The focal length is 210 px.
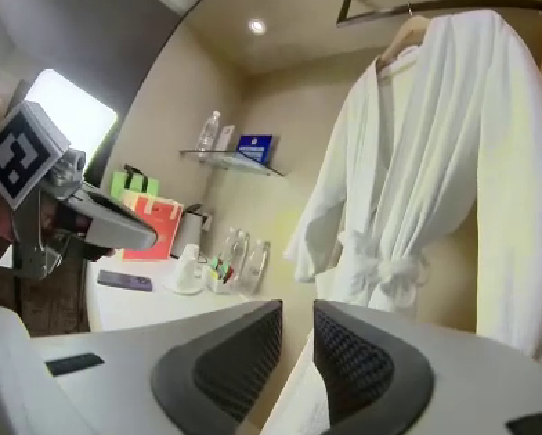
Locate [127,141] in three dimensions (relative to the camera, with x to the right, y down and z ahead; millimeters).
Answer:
(-669, -327, 851)

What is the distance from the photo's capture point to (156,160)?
0.98m

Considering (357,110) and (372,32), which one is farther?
(372,32)

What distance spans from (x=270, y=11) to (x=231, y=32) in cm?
28.3

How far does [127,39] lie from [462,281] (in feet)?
5.23

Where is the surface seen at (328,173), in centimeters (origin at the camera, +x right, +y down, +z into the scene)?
(14.2, -10.8, 50.1)

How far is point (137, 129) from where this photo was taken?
86.7 cm

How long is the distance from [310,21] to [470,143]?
871mm

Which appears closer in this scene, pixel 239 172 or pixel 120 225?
pixel 120 225

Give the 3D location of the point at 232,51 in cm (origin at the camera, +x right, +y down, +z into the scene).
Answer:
(-24.9, -94.3, 100.2)

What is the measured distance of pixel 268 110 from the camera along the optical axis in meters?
1.02

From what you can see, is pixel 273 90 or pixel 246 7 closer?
pixel 246 7

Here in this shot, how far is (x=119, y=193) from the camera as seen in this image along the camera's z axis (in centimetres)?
80.6

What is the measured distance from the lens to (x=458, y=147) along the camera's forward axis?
0.21 meters

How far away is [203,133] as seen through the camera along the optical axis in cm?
93.7

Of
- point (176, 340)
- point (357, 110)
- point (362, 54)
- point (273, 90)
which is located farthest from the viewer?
point (273, 90)

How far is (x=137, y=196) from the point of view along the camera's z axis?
0.71 metres

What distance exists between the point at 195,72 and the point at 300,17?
2.073 feet

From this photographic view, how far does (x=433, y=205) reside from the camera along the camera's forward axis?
0.784 ft

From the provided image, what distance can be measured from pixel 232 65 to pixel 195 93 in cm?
32.4

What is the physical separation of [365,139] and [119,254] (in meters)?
0.87

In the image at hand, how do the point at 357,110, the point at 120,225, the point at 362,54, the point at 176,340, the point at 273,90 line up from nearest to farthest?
the point at 176,340
the point at 120,225
the point at 357,110
the point at 362,54
the point at 273,90

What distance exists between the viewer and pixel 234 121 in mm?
1212
